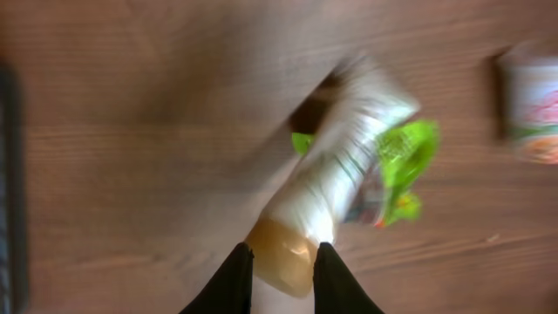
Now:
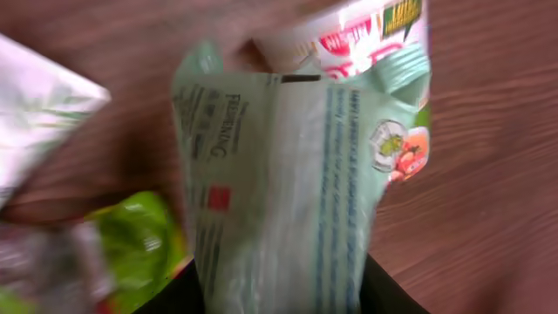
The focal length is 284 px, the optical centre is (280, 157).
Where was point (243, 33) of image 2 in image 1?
[490, 50]
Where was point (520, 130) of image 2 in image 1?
out of view
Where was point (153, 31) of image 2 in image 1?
[442, 40]
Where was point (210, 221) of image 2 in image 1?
moved
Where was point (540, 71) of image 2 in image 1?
out of view
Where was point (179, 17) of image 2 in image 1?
[459, 34]
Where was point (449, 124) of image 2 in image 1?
out of view
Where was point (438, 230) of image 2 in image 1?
out of view
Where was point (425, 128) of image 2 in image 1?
out of view
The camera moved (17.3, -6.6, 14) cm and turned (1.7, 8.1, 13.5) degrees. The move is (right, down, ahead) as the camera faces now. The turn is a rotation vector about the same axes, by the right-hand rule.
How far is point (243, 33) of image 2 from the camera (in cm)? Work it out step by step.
Same point in image 1: (490, 50)
Lens distortion: small
Without the rotation = (490, 50) rotated by (-1.7, -8.1, -13.5) degrees = (406, 30)
Parallax in x = 406 - 243 = 163 px
Pixels from centre = 406 - 280 = 126 px
Depth = (focal length · move right - pixels from centre · move ahead) / parallax = (284 · 17.3 - 126 · 14) / 163 = (4913.2 - 1764) / 163 = 3149.2 / 163 = 19.3 cm
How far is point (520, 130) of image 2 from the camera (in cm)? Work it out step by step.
Same point in image 1: out of view, so can't triangulate
Estimated depth ≈ 27.8 cm
